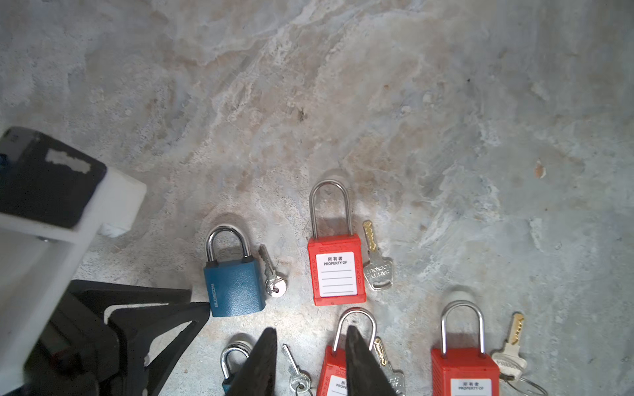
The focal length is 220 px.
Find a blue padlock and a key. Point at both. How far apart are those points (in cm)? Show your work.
Blue padlock: at (232, 278), depth ≈ 17.7 cm
Key: at (377, 270), depth ≈ 17.8 cm
Offset in the image plane ≈ 11.5 cm
Depth offset = 17.8 - 17.7 = 0.1 cm
Distance = √(offset in the image plane² + depth offset²) = √(11.5² + 0.1²) = 11.5 cm
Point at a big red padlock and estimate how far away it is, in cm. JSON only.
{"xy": [465, 372], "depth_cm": 15.9}
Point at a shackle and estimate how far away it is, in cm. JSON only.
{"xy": [322, 183], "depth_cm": 16.6}
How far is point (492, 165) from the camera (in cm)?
16.3
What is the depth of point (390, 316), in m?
0.18
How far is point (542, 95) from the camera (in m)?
0.15
